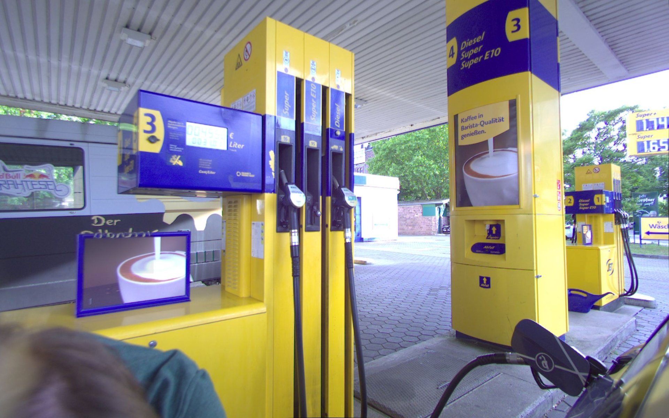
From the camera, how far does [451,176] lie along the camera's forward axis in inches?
151

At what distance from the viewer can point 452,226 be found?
3811 millimetres

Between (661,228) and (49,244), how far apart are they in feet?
82.4

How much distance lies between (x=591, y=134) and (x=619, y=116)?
1.75 metres

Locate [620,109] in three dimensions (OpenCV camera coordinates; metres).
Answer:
(18.37, -5.85, 21.92)

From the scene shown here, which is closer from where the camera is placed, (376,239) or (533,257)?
(533,257)

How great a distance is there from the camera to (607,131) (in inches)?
939

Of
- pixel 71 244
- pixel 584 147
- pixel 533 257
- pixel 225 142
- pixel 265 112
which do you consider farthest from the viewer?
pixel 584 147

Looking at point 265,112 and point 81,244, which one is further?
point 81,244

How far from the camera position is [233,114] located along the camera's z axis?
1.55 metres

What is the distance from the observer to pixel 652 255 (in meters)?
15.1

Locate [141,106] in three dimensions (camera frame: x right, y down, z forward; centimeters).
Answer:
(-71, -36, 131)

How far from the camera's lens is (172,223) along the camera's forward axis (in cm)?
488

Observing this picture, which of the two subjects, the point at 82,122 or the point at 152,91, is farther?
the point at 82,122

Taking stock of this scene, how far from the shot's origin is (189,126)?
4.05 feet

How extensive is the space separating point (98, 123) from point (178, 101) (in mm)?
4325

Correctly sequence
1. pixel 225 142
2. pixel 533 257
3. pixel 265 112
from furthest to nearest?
pixel 533 257
pixel 265 112
pixel 225 142

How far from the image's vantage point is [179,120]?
3.97ft

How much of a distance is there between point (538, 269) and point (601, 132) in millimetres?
19732

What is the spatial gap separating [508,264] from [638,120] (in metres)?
11.3

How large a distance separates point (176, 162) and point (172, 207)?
13.3ft

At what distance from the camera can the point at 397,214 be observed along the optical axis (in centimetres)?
2570

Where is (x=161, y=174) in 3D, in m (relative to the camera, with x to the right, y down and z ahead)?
(-0.65, -0.11, 1.33)
